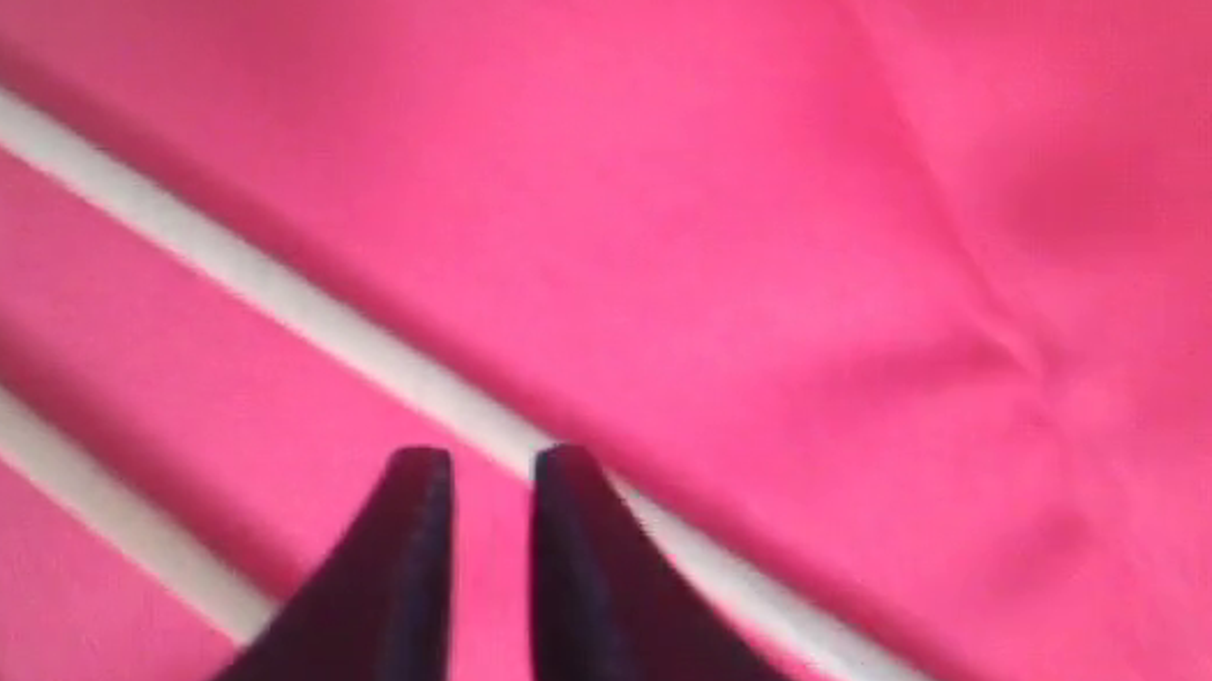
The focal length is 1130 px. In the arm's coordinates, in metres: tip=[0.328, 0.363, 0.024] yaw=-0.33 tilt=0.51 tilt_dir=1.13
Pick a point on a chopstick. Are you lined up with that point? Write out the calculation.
Chopstick: pixel (213, 245)
Spot straight below the gripper: (471, 494)
Error right in the image ≈ -0.037 m
Error up in the image ≈ 0.035 m
Image right, in the arm's axes = (cos(yaw), sin(yaw)) = (cos(-0.33), sin(-0.33)) = (0.946, -0.324)
Image up, in the arm's axes = (-sin(yaw), cos(yaw)) = (0.324, 0.946)
Move = error right × image right + error up × image up = -0.037 × (0.946, -0.324) + 0.035 × (0.324, 0.946) = (-0.024, 0.045) m
New position = tip + move = (0.328, 0.363) + (-0.024, 0.045) = (0.304, 0.408) m
Distance to move = √((-0.024)² + 0.045²) = 0.051 m
Lined up (within 0.02 m)? 0.051 ≥ 0.02, so no
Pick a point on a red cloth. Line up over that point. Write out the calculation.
Red cloth: pixel (792, 51)
Spot straight below the gripper: (471, 494)
Error right in the image ≈ 0.050 m
Error up in the image ≈ 0.069 m
Image right, in the arm's axes = (cos(yaw), sin(yaw)) = (cos(-0.33), sin(-0.33)) = (0.946, -0.324)
Image up, in the arm's axes = (-sin(yaw), cos(yaw)) = (0.324, 0.946)
Move = error right × image right + error up × image up = 0.050 × (0.946, -0.324) + 0.069 × (0.324, 0.946) = (0.070, 0.049) m
New position = tip + move = (0.328, 0.363) + (0.070, 0.049) = (0.398, 0.412) m
Distance to move = √(0.070² + 0.049²) = 0.085 m
Lined up already (within 0.02 m)? 0.085 ≥ 0.02, so no
